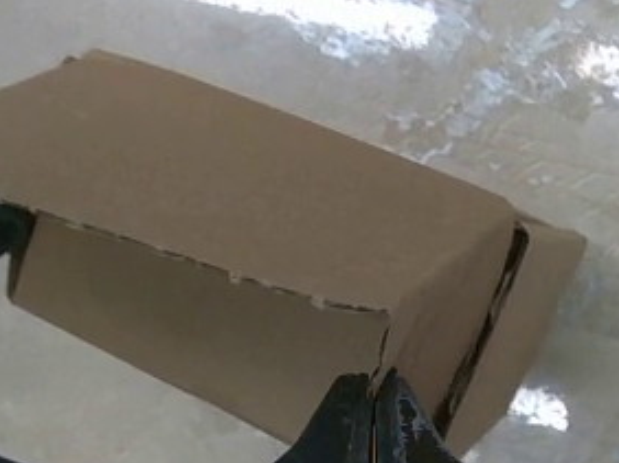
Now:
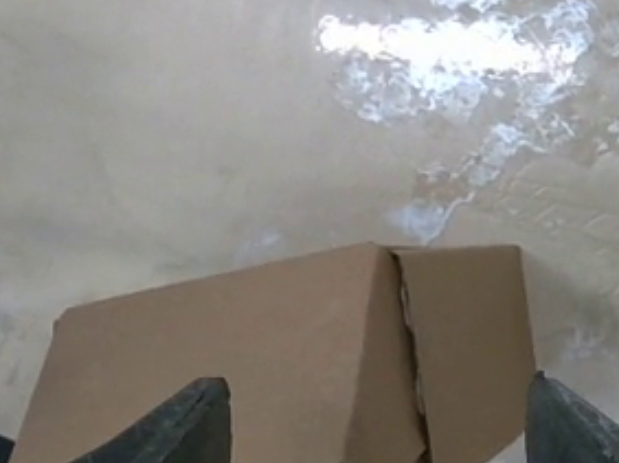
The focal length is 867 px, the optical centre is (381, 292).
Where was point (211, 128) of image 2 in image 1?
[140, 53]
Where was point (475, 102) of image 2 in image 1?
[457, 43]
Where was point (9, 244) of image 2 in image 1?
out of view
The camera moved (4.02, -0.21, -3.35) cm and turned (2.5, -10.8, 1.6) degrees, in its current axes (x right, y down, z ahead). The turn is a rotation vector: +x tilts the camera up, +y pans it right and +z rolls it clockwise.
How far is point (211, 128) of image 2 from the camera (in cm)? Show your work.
In image 1: (140, 53)
Lens distortion: small
With the camera's turn undone = (140, 53) rotated by (-2.5, 10.8, -1.6) degrees = (305, 105)
Shift in x = 305 - 211 = 94 px
Pixels from centre = 305 - 381 = -76 px
Depth = (focal length * move right - pixels from centre * move ahead) / shift = (867 * 4.02 - (-76) * (-3.35)) / 94 = (3485.34 - 254.6) / 94 = 3230.74 / 94 = 34.4 cm
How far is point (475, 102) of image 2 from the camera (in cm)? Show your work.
In image 1: (457, 43)
Lens distortion: small
With the camera's turn undone = (457, 43) rotated by (-2.5, 10.8, -1.6) degrees = (618, 71)
Shift in x = 618 - 475 = 143 px
Pixels from centre = 618 - 381 = 237 px
Depth = (focal length * move right - pixels from centre * move ahead) / shift = (867 * 4.02 - 237 * (-3.35)) / 143 = (3485.34 - (-793.95)) / 143 = 4279.29 / 143 = 29.9 cm
